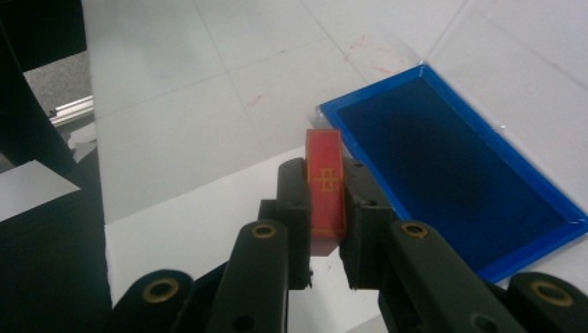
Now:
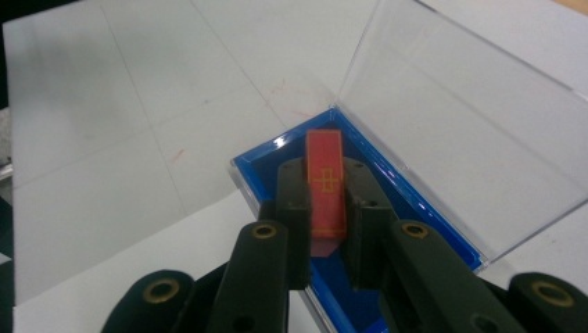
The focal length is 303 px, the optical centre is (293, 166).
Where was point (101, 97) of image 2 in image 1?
[175, 40]
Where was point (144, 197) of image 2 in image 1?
[223, 137]
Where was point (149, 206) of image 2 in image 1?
[228, 146]
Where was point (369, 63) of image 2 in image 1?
[454, 25]
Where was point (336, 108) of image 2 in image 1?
[426, 65]
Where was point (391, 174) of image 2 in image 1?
[486, 133]
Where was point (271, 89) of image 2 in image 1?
[349, 44]
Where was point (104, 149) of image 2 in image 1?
[181, 89]
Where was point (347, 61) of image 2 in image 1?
[430, 22]
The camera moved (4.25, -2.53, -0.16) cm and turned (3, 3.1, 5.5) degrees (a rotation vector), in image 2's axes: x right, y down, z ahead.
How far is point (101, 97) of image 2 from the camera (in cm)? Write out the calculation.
Match in image 1: (175, 40)
Lens distortion: small
Without the rotation = (175, 40) rotated by (-3, -3.1, -5.5) degrees = (147, 68)
Shift in x = 147 - 101 = 46 px
Pixels from centre = 147 - 293 = -146 px
Depth = (focal length × move right - pixels from centre × move ahead) / shift = (303 × 4.25 - (-146) × (-0.16)) / 46 = (1287.75 - 23.36) / 46 = 1264.39 / 46 = 27.5 cm
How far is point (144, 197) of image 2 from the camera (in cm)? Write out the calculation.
Match in image 1: (223, 137)
Lens distortion: small
Without the rotation = (223, 137) rotated by (-3, -3.1, -5.5) degrees = (204, 160)
Shift in x = 204 - 144 = 60 px
Pixels from centre = 204 - 293 = -89 px
Depth = (focal length × move right - pixels from centre × move ahead) / shift = (303 × 4.25 - (-89) × (-0.16)) / 60 = (1287.75 - 14.24) / 60 = 1273.51 / 60 = 21.2 cm
